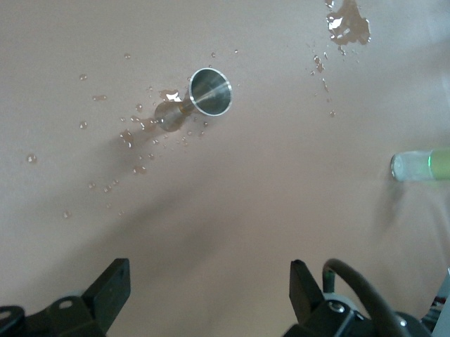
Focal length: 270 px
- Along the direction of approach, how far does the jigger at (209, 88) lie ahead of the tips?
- 13.5 centimeters.
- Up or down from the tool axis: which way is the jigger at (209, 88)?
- Up.
